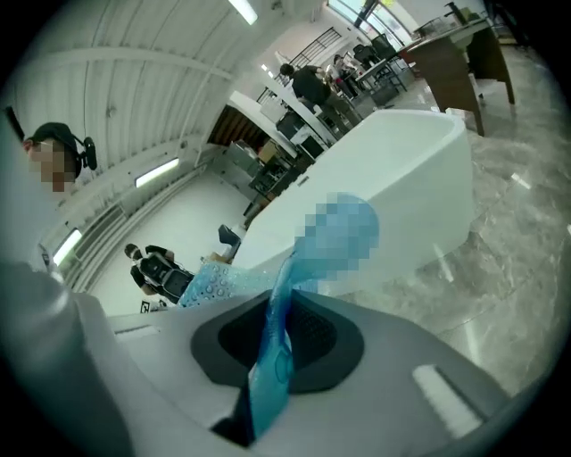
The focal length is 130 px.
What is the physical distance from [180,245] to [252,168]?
3.34 meters

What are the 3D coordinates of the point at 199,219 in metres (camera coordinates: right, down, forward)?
(-2.904, -0.202, 4.235)

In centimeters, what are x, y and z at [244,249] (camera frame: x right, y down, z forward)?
(-37.9, 23.8, 126.4)

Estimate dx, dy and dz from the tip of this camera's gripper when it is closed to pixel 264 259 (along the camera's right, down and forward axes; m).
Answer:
(-0.101, 0.147, 0.659)

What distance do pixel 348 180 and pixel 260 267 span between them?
2.204ft

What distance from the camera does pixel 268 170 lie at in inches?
139.21

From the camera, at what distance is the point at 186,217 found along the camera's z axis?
12.956 ft

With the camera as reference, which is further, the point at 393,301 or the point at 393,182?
the point at 393,301

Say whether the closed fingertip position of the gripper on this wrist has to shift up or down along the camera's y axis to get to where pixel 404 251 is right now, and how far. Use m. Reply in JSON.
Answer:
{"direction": "down", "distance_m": 0.076}

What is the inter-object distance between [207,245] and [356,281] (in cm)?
441.9

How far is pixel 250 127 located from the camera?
173.81 inches

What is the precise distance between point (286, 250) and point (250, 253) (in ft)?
1.74

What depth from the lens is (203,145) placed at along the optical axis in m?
3.79

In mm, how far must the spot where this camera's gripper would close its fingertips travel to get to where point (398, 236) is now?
621

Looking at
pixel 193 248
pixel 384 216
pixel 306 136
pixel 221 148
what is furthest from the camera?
pixel 221 148

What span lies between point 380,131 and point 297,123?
11.409 feet

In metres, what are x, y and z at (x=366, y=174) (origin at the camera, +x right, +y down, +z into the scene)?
(0.336, -0.204, 0.475)

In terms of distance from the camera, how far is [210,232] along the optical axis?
14.102 feet

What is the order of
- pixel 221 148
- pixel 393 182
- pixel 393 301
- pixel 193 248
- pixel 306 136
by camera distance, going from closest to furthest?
pixel 393 182 < pixel 393 301 < pixel 306 136 < pixel 193 248 < pixel 221 148

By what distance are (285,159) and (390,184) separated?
400.9 centimetres

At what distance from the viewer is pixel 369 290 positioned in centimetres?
78.2

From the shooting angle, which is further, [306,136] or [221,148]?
[221,148]

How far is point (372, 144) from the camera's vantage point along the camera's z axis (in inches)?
21.85

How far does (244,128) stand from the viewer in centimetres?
432.0

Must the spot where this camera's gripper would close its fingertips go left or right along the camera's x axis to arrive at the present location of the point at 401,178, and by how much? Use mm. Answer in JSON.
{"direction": "right", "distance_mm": 378}

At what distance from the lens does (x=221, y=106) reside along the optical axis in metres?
2.87

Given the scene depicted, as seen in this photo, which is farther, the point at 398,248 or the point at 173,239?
the point at 173,239
